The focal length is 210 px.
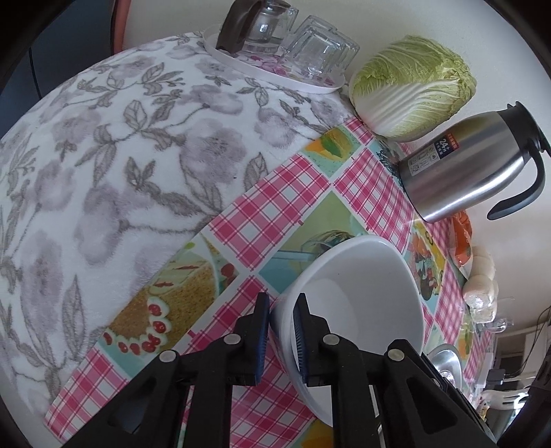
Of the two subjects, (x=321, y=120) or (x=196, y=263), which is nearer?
(x=196, y=263)

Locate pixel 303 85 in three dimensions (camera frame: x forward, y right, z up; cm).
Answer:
(24.1, 3.5, 22.5)

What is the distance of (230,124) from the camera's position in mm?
183

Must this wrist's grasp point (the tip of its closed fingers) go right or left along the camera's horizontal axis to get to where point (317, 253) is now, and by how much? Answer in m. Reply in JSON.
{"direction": "right", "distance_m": 0.034}

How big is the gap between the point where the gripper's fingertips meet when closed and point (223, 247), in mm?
55

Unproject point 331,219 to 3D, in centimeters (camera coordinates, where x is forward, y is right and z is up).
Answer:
(19.8, 5.0, 2.2)

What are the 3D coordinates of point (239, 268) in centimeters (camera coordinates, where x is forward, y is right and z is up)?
(15.1, -2.8, -1.9)

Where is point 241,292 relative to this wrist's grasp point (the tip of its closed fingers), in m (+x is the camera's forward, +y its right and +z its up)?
(0.016, -0.027, -0.001)

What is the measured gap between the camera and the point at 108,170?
0.410ft

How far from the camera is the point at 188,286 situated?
0.437ft

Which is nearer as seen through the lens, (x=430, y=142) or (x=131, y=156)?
(x=131, y=156)

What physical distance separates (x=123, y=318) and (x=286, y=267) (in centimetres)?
12.9

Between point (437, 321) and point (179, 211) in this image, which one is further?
point (437, 321)

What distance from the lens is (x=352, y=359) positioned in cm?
6.4

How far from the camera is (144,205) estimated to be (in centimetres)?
13.3

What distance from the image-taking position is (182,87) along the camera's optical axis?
174mm

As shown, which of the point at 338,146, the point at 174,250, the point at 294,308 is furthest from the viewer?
the point at 338,146

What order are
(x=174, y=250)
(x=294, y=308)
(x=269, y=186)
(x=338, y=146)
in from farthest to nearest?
(x=338, y=146), (x=269, y=186), (x=174, y=250), (x=294, y=308)

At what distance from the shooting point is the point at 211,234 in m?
0.149

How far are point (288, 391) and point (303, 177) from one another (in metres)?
0.191

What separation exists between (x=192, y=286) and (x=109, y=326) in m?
0.071

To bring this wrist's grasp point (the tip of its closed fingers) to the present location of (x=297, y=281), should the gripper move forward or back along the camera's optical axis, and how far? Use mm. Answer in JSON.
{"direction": "back", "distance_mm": 35}

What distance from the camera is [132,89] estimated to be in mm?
148

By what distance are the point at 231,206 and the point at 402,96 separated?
0.263m

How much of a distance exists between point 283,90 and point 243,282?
0.255 meters

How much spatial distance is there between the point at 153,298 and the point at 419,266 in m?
0.305

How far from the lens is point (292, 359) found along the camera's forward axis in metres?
0.081
